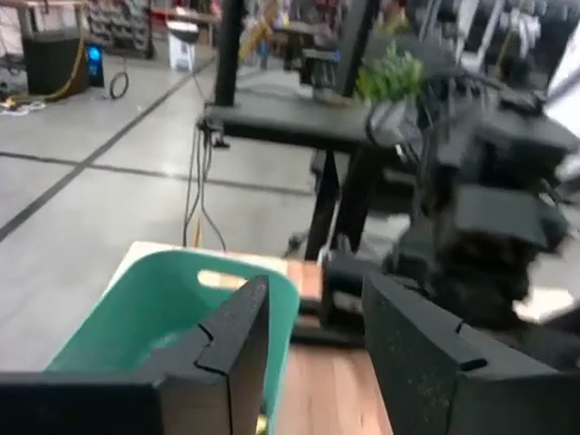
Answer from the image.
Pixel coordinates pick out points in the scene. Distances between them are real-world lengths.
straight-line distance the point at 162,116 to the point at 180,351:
3.97 m
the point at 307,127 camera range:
0.87 m
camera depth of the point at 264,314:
0.09 m
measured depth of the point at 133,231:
2.11 m
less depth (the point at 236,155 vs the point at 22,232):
the point at 22,232
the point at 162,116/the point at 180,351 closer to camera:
the point at 180,351
